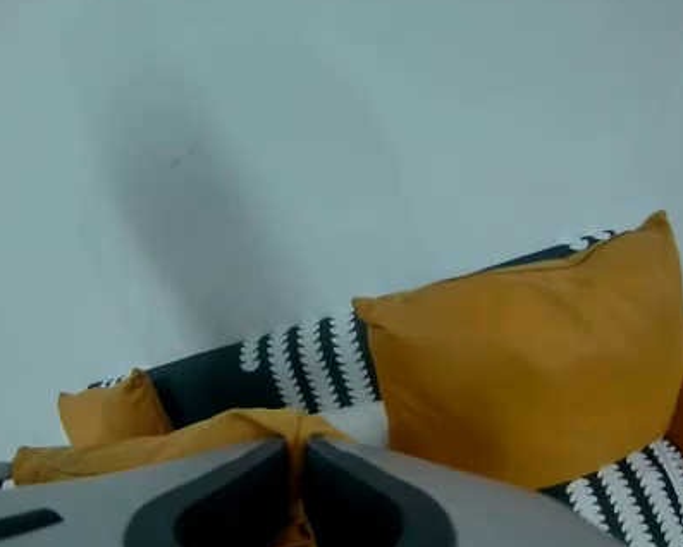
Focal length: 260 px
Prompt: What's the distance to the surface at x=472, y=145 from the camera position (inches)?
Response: 15.2

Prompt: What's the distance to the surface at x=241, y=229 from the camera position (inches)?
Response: 17.0

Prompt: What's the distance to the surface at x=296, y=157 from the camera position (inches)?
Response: 15.4

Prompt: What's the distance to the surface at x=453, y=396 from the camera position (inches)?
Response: 10.9

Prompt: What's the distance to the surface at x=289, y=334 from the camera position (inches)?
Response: 19.0

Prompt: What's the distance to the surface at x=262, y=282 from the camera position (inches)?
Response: 18.5

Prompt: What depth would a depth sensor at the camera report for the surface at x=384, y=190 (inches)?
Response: 16.3

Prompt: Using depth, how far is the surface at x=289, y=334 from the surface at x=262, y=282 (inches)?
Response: 4.5

